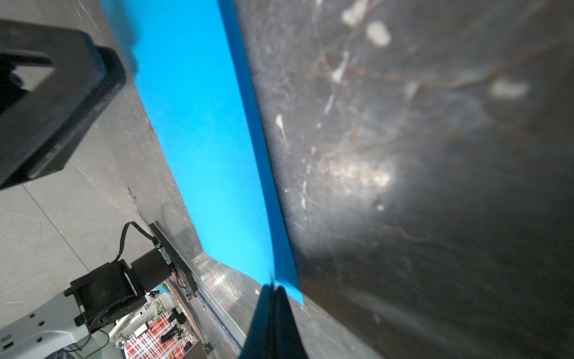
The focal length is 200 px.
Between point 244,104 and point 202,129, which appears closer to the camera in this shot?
point 244,104

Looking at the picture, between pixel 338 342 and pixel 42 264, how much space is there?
0.774m

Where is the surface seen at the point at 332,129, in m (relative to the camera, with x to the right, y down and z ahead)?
(0.015, -0.012, 0.051)

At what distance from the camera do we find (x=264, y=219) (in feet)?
0.275

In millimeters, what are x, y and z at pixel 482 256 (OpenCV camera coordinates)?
(41, 14, 39)

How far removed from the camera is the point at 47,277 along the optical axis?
532 mm

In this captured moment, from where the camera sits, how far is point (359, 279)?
0.066 meters

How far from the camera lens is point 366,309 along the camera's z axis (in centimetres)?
7.0

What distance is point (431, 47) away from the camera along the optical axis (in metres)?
0.033

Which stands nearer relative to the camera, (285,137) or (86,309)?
(285,137)

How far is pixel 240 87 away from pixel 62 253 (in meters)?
0.770

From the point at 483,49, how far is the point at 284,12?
0.038 meters

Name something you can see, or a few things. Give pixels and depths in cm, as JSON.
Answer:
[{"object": "paper", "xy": [202, 124], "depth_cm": 8.4}]

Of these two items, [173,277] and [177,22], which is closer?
[177,22]

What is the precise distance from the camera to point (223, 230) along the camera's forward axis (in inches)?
5.10

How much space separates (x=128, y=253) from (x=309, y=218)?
2.575 ft

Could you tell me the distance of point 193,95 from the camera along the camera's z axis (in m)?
0.079

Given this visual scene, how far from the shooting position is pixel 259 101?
64 mm
